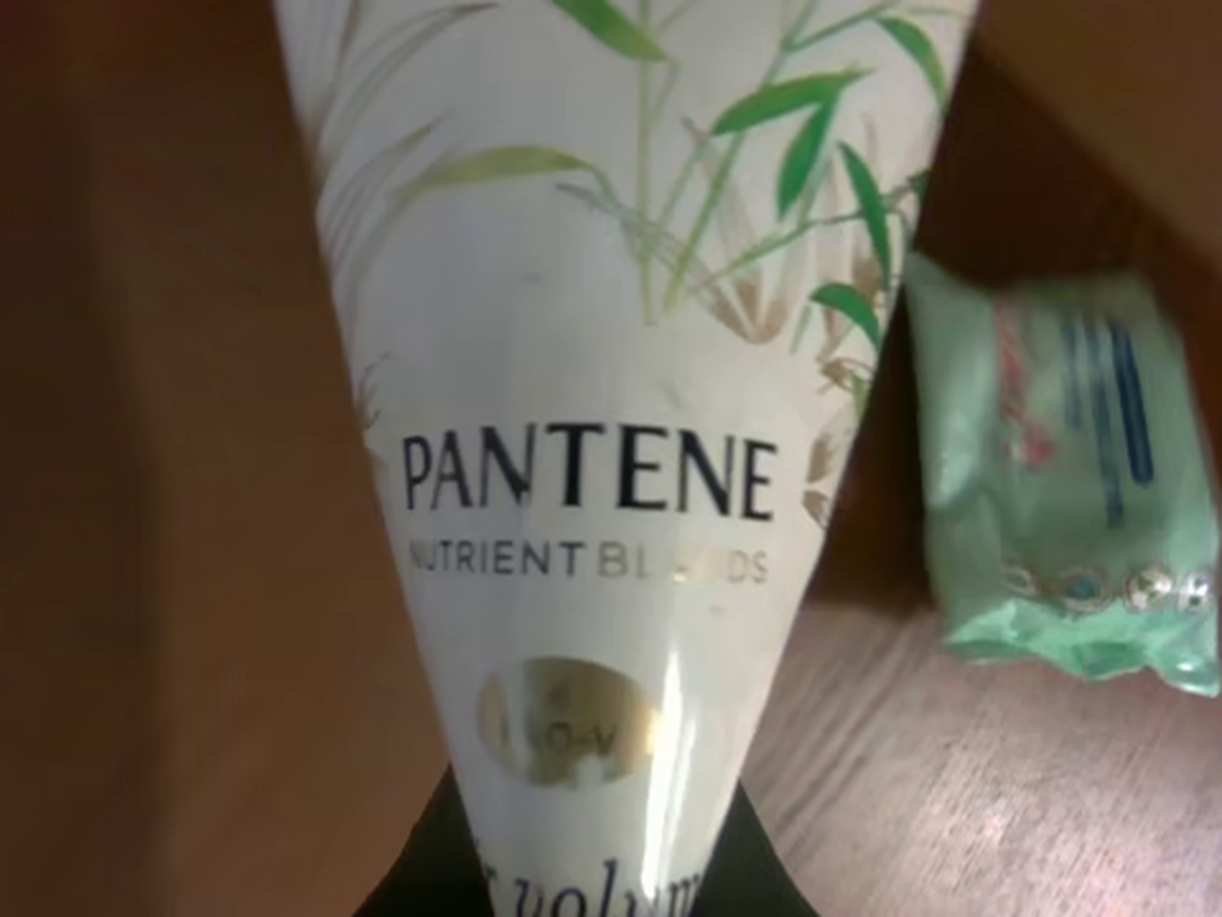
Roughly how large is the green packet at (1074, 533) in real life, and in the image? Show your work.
Real size ≈ 11.3 cm
Edge pixels: (1056, 283), (1085, 675)
Size in pixels = √((1085 − 1056)² + (675 − 283)²) = 393 px
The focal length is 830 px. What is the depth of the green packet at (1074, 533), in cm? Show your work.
Distance = focal length × real size / size in pixels = 830 × 11.3 / 393 = 23.9 cm
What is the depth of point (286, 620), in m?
0.208
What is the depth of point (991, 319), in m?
0.237
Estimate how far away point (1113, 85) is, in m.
0.296
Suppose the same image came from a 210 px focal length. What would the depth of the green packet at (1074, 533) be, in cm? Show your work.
Distance = focal length × real size / size in pixels = 210 × 11.3 / 393 = 6.0 cm
